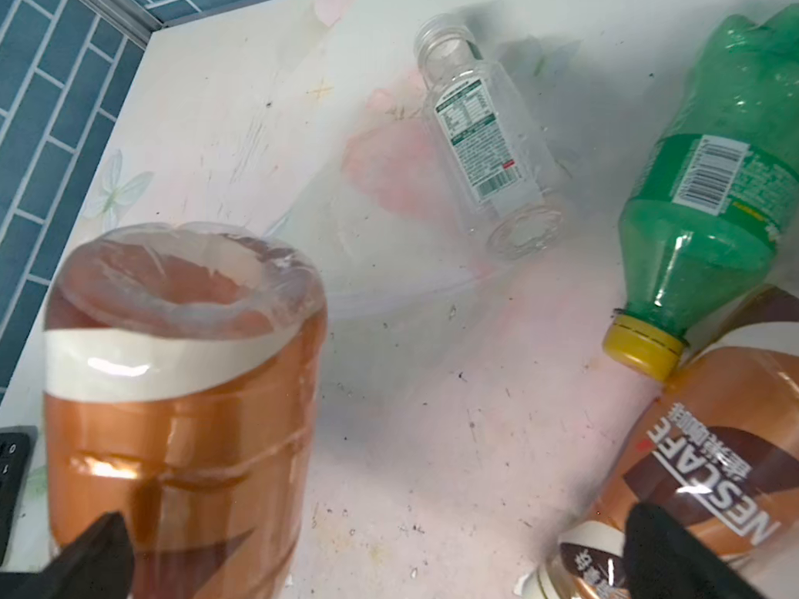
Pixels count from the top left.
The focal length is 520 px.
- If a loop walks image rows from top to bottom, which of the green bottle at pixel column 710, row 206 or the brown bottle at pixel column 787, row 402 does it hit first?
= the green bottle
- Reading the picture upward from its lower edge, which comes last, the green bottle at pixel column 710, row 206 or the brown bottle at pixel column 787, row 402?
= the green bottle
